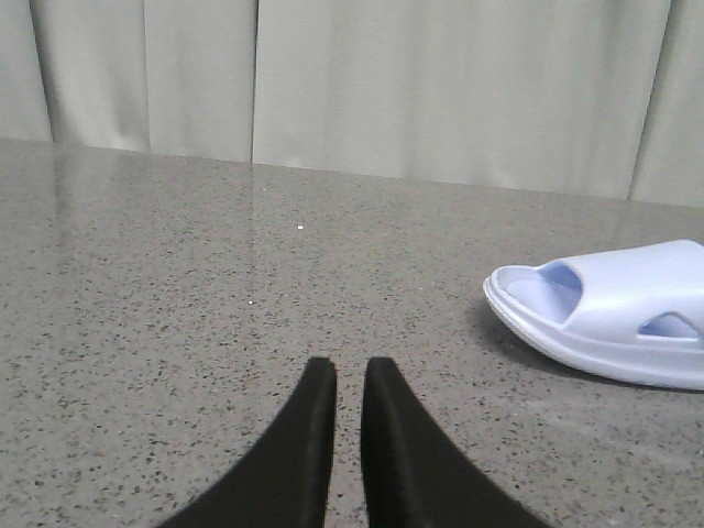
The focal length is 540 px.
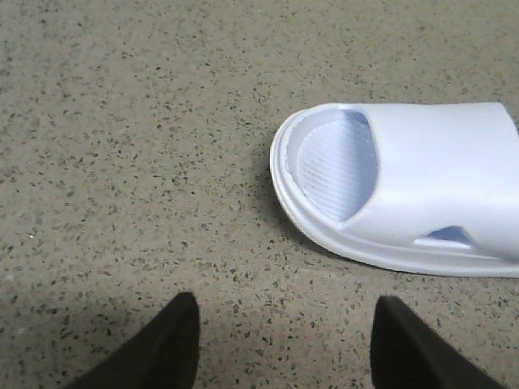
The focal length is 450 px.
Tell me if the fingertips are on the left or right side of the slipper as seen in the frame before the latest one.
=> left
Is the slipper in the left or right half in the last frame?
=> right
